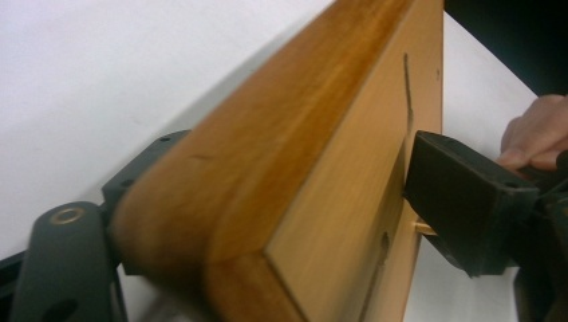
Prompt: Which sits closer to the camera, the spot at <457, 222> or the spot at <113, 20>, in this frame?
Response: the spot at <457, 222>

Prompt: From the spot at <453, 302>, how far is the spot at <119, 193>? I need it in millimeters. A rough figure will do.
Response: 175 millimeters

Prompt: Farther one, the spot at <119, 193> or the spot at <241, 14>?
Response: the spot at <241, 14>

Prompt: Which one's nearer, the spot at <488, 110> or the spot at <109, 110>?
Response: the spot at <109, 110>

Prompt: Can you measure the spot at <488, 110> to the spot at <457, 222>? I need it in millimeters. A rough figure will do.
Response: 258 millimeters

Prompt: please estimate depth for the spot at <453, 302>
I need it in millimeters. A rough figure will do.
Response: 160 millimeters

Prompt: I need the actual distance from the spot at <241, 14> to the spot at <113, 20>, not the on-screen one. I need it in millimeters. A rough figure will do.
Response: 80 millimeters

